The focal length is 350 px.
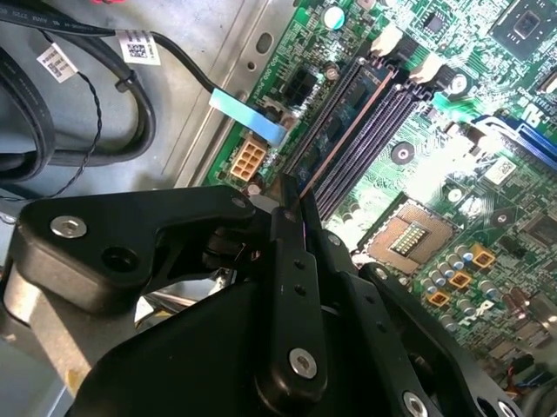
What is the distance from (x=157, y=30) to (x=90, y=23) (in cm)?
2.9

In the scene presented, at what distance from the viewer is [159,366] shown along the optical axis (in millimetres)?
58

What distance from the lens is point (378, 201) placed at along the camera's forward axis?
0.188 metres

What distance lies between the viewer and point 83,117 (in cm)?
17.6

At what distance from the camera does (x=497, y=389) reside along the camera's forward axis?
8.5cm

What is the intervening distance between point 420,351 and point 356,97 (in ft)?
0.355

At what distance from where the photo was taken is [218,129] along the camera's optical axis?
6.96 inches

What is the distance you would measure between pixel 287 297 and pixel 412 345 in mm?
45

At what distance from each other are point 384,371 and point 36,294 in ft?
0.230

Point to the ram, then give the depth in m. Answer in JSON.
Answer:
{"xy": [349, 116], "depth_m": 0.160}

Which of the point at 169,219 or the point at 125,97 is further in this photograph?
the point at 125,97

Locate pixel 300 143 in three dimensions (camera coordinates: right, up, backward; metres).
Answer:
(0.011, 0.031, -0.165)

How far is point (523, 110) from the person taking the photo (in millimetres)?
165

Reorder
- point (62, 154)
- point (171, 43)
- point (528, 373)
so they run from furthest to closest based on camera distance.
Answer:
point (528, 373)
point (62, 154)
point (171, 43)

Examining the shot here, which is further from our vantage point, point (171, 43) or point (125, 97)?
point (125, 97)

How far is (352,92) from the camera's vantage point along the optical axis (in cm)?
15.4

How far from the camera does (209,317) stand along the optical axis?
0.239 ft

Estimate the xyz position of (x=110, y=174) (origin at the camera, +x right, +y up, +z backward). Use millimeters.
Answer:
(-94, 19, -191)
